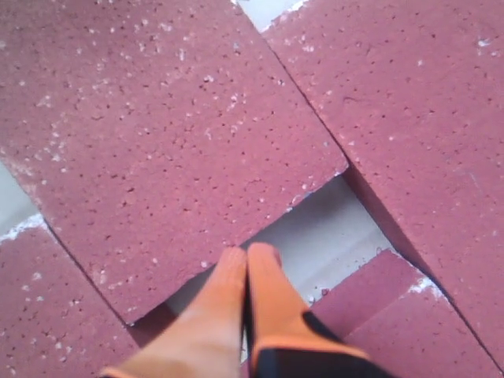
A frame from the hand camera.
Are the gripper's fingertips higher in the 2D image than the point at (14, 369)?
Yes.
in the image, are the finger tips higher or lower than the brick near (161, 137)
Lower.
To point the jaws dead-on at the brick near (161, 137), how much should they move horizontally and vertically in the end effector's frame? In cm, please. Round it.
4 cm left, 3 cm up.
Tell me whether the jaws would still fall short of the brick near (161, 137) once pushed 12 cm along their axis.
No.
